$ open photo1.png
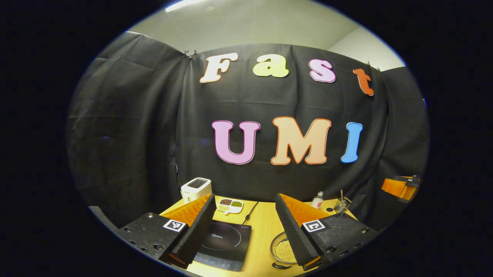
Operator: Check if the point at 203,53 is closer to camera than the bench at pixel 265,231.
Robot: no
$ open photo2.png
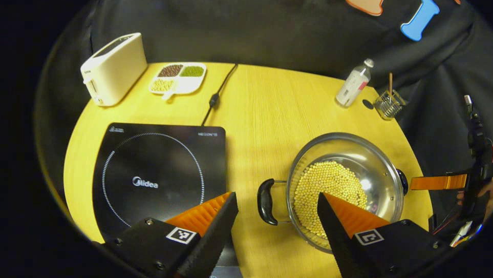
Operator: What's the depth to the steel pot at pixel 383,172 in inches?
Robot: ~9.4 in
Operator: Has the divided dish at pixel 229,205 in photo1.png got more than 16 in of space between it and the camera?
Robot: yes
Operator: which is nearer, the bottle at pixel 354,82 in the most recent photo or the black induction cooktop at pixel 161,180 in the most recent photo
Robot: the black induction cooktop
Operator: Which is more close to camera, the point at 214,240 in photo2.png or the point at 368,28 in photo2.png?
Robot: the point at 214,240 in photo2.png
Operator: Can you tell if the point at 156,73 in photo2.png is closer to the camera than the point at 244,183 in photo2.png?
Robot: no
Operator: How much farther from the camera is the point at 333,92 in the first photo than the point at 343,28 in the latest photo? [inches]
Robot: 9.4 in
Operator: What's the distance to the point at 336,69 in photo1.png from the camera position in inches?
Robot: ~20.2 in
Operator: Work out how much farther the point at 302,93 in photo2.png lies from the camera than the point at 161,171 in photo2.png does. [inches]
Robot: ~8.2 in
